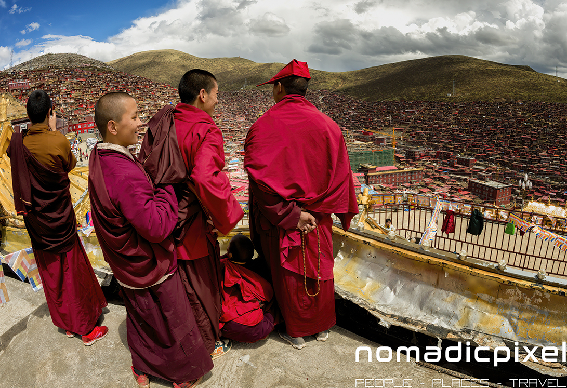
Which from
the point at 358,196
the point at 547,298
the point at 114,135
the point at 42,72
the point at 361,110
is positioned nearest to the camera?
the point at 114,135

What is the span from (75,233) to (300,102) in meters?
1.47

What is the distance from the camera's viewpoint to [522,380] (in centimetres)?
168

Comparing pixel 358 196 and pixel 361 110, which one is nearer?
pixel 358 196

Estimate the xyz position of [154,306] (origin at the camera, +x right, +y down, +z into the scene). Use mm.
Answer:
(-565, 493, 1461)

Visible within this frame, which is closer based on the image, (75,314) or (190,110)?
(190,110)

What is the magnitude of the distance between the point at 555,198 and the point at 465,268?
31.8 meters

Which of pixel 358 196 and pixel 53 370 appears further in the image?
pixel 358 196

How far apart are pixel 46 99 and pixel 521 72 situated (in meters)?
80.2

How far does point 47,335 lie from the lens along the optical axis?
202 cm

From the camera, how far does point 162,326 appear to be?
1.48 m

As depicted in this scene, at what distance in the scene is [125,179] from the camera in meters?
1.27

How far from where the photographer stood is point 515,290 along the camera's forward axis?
5.68 ft

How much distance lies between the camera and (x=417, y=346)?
1.99 meters

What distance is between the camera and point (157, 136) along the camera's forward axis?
4.82 ft

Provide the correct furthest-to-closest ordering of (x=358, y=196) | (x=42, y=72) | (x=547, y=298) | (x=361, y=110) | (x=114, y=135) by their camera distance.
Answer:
(x=361, y=110) → (x=42, y=72) → (x=358, y=196) → (x=547, y=298) → (x=114, y=135)

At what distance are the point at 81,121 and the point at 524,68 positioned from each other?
3587 inches

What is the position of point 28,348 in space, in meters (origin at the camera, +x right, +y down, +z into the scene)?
(-1.48, 0.90, 1.95)

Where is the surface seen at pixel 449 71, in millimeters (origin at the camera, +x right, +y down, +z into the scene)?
(34370, -25326, 68828)

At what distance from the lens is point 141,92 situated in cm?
3794

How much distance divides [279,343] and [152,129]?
4.30ft

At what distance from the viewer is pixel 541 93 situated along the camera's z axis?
54371 mm

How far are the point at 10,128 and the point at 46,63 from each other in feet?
186
